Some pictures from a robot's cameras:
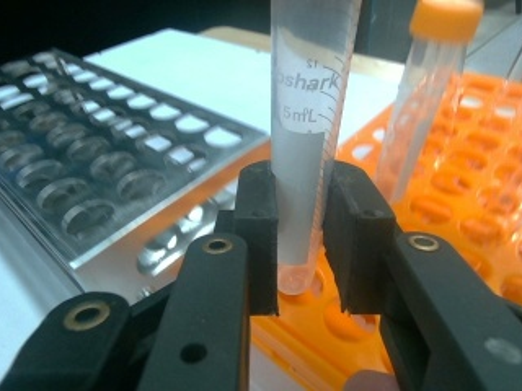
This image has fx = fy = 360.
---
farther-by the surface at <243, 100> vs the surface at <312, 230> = 27 cm.
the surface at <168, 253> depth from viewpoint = 15 cm.
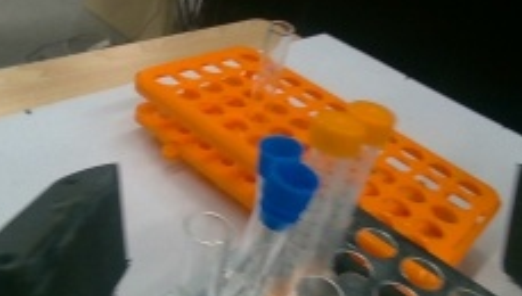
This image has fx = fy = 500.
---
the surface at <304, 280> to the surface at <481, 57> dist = 107 cm.
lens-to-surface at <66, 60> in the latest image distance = 49 cm.
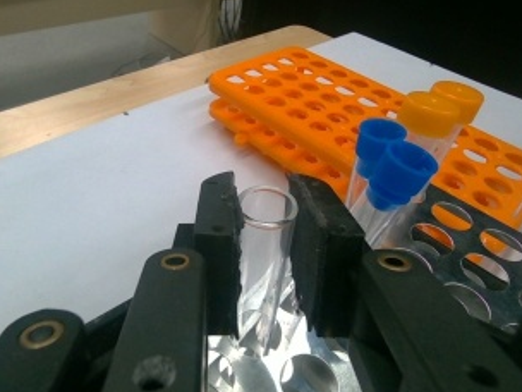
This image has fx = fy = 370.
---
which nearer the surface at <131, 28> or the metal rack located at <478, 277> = The metal rack located at <478, 277>.
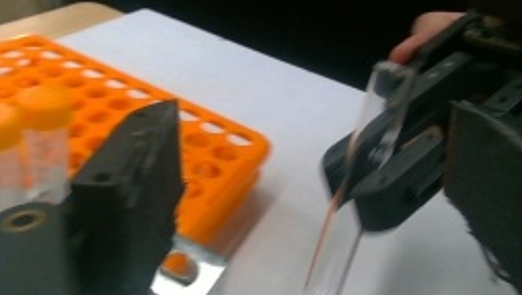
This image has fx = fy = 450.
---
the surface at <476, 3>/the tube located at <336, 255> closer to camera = The tube located at <336, 255>.
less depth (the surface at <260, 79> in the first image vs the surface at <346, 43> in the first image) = The surface at <346, 43> in the first image.
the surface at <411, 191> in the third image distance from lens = 11 cm.
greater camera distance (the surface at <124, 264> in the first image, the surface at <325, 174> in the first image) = The surface at <124, 264> in the first image.
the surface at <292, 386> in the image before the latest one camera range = 10 cm.
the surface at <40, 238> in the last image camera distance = 6 cm.
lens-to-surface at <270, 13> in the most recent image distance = 121 cm.
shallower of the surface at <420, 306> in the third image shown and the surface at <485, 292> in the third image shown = The surface at <420, 306> in the third image shown.
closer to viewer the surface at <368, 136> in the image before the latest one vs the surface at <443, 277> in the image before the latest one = The surface at <368, 136> in the image before the latest one.
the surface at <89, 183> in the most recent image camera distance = 7 cm.
